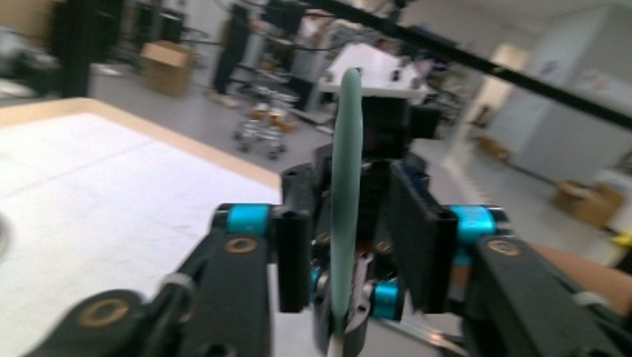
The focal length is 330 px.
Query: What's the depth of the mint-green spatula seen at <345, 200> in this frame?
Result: 8 cm
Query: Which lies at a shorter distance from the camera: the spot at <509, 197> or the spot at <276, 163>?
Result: the spot at <276, 163>
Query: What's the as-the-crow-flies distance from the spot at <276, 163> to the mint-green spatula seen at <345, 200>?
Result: 225 cm
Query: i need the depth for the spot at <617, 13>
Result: 349 cm
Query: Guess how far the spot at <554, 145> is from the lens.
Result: 372 cm
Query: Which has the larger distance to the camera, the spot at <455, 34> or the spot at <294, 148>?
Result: the spot at <455, 34>
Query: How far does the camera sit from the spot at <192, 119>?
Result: 251 cm
